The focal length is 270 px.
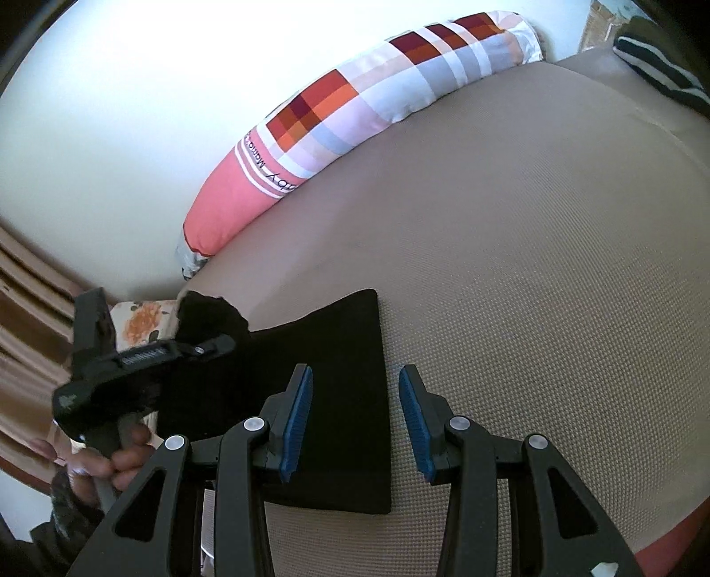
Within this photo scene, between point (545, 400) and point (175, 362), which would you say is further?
point (175, 362)

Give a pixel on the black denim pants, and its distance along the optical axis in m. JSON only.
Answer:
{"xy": [346, 391], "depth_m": 0.232}

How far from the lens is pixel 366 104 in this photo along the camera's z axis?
35.9cm

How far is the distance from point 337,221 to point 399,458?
1.003 ft

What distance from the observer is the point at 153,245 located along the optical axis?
27.83 inches

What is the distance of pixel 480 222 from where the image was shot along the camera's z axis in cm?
23.3

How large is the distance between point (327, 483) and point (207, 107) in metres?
0.664

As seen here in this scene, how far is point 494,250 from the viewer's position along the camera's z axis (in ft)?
0.701

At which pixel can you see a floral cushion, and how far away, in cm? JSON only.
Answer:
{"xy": [137, 323], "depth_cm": 70.3}

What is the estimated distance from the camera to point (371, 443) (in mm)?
197

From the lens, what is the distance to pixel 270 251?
45.6 centimetres

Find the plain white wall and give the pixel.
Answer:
[111,89]

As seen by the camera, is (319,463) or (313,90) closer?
(319,463)

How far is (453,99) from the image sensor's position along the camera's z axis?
0.355m

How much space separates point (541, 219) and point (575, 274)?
63 millimetres

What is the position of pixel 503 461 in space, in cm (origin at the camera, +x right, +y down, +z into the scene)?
(4.3, 4.7, 6.3)

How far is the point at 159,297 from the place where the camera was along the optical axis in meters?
0.933

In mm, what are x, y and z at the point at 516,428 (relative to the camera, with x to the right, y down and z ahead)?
(106, 83, 145)

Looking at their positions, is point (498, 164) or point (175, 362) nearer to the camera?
point (175, 362)

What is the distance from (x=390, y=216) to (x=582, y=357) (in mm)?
250
